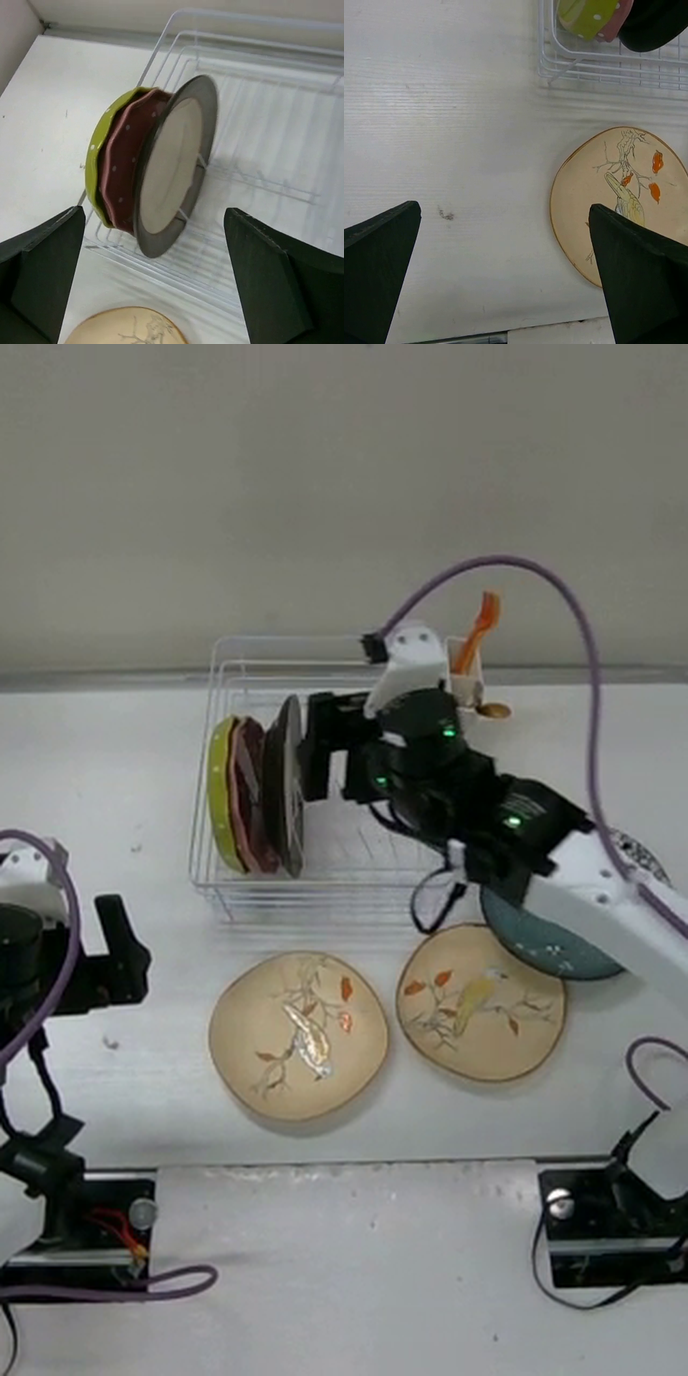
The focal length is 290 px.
fingertips to the dish rack at (286, 181)	35 cm
